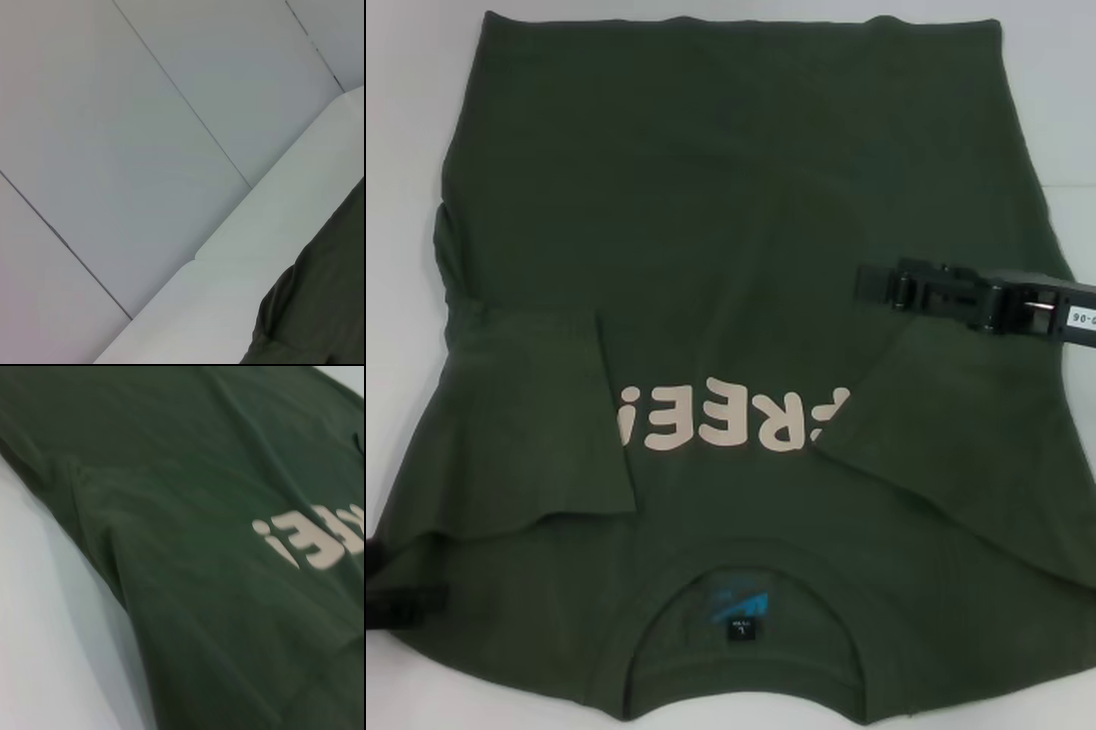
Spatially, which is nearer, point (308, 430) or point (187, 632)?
point (187, 632)

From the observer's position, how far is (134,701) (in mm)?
215

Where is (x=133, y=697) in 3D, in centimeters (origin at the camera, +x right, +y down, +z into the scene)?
(-2.3, 7.0, 21.6)

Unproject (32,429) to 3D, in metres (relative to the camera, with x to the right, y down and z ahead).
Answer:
(-0.104, -0.083, 0.326)

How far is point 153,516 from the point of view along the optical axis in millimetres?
302

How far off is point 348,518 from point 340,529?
0.022 m

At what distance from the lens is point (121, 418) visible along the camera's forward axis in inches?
15.10

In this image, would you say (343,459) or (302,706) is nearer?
(302,706)

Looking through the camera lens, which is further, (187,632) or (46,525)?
(46,525)

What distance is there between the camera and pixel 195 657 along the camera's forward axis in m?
0.229

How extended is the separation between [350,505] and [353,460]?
8.9 centimetres

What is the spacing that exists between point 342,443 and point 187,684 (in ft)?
1.191

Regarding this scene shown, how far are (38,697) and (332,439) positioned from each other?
1.322ft

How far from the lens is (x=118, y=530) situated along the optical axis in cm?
27.9

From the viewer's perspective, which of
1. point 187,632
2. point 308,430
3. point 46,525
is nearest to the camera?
point 187,632

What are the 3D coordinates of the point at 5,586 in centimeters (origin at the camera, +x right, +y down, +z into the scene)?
(-9.0, 2.0, 23.7)

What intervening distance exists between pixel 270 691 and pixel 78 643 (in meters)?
0.098

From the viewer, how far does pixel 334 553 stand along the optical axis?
33.9 cm

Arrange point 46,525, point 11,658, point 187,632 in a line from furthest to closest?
point 46,525 > point 187,632 > point 11,658

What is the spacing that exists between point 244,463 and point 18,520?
201mm

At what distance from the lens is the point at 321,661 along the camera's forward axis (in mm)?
255

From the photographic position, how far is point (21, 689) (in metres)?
0.202

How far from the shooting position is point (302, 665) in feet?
0.816
